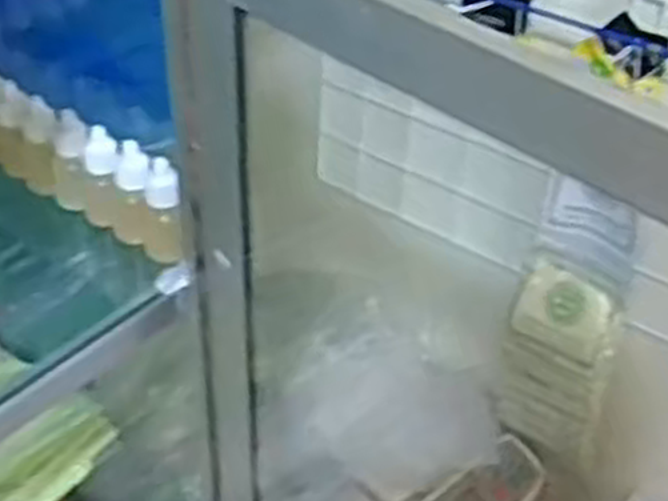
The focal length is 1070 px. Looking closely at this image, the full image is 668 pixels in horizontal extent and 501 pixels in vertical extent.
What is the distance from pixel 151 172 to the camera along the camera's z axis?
0.534 m

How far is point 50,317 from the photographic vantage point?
2.628 ft

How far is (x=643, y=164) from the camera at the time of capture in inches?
12.00

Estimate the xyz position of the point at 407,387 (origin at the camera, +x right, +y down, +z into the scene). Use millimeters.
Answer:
(67, 122, 960)

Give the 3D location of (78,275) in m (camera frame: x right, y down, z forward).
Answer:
(-0.195, 0.018, 0.824)

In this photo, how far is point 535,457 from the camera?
101.2 centimetres

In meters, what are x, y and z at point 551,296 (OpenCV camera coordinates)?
(0.188, 0.039, 0.914)

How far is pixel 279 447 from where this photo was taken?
3.090 ft

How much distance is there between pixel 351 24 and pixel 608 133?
0.101m

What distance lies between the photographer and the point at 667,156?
0.297 m

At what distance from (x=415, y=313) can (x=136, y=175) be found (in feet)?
1.753

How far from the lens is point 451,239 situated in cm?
97.8

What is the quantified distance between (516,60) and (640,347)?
0.609 metres

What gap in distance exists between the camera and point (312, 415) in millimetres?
952

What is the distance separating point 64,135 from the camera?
0.563m

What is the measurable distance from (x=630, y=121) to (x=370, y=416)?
684 millimetres
